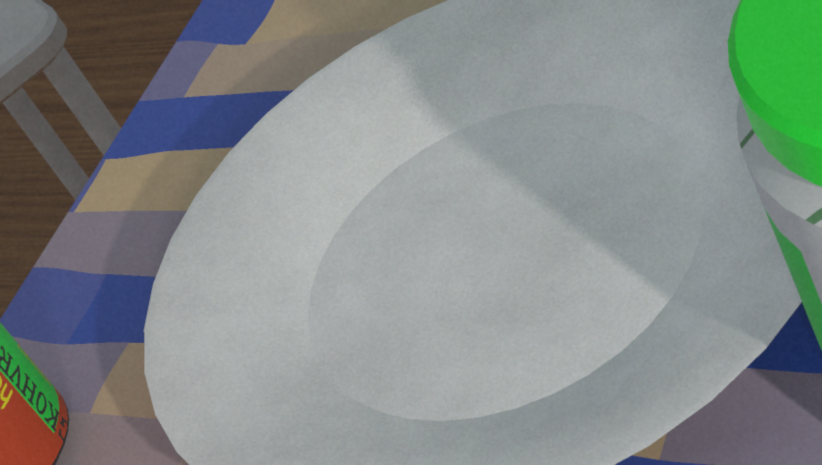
<question>Find the distance between pixel (754,59) and the camera. Roughly is fine.</question>
<answer>34 centimeters</answer>
<question>For this image, determine the depth of the plate at (474,248). Roughly is fine.</question>
<answer>48 centimeters</answer>
<question>Tell me how far into the scene pixel (28,144) sits, measured from the camera. Roughly is fine.</question>
<answer>240 centimeters</answer>
<question>In this image, which is closer: pixel (326,15) or pixel (643,102)?</question>
<answer>Pixel (643,102)</answer>
<question>need distance the plate at (474,248) to pixel (754,59)
Roughly is fine.</question>
<answer>16 centimeters</answer>
<question>Now find how far pixel (645,267) is from pixel (643,102). Roughly is fine.</question>
<answer>6 centimeters</answer>
<question>Depth of pixel (645,267) from the viewer? Roughly is fine.</question>
<answer>45 centimeters</answer>
